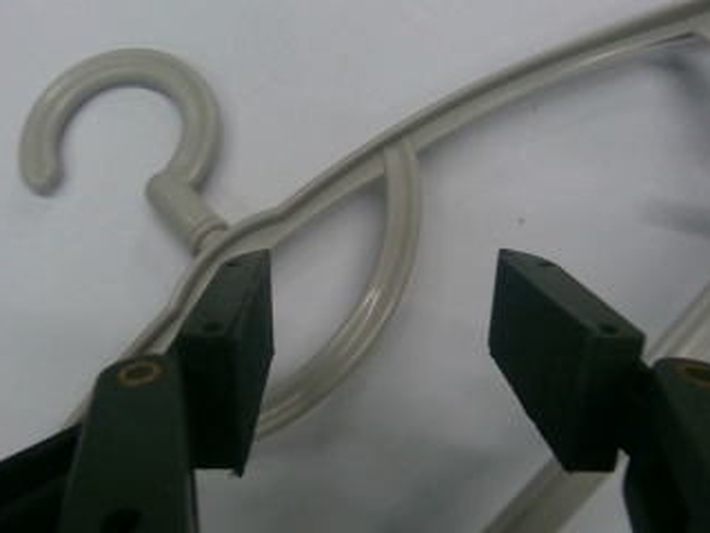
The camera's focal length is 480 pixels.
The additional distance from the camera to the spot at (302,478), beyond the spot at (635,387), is 0.064 m.
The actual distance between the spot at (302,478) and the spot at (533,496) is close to 0.064 m.
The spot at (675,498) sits 0.062 m from the camera.
